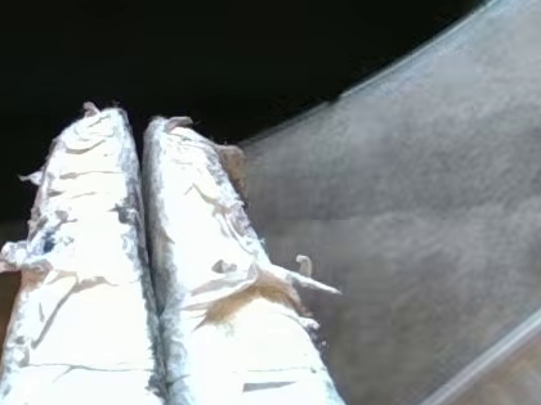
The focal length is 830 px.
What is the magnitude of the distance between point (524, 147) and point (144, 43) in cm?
55.9

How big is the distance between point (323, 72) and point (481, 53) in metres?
0.532

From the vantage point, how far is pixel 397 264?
0.748 meters

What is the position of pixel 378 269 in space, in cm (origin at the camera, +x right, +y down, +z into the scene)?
(8.5, 5.7, 74.4)

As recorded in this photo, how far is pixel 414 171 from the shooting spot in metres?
0.770

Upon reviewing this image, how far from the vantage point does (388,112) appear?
0.781m

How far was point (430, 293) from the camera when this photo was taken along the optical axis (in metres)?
0.750

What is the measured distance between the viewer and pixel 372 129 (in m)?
0.772

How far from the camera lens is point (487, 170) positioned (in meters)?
0.787

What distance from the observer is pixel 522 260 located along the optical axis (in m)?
0.775

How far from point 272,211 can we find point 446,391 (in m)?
0.203

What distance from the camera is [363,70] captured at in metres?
0.327

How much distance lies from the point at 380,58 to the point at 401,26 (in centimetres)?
1.5

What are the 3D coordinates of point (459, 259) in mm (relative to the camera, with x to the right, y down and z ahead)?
(153, 48, 760)

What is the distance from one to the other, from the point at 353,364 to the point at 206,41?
1.525 ft

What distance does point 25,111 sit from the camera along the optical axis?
289 mm

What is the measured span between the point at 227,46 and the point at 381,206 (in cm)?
46.1

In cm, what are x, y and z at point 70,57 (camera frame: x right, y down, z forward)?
(-7.3, -5.3, 29.7)
